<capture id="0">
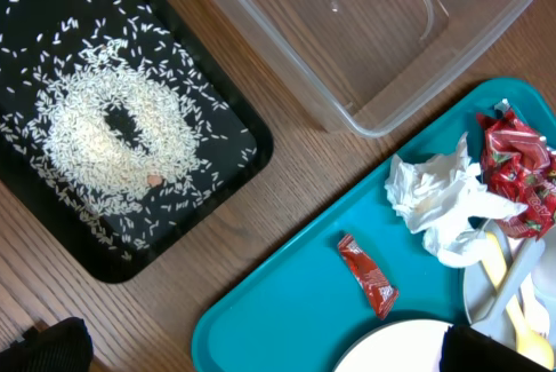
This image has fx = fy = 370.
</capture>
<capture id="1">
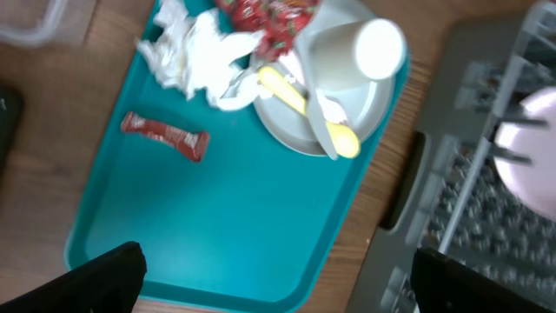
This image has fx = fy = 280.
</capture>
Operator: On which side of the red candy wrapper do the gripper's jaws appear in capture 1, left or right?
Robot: right
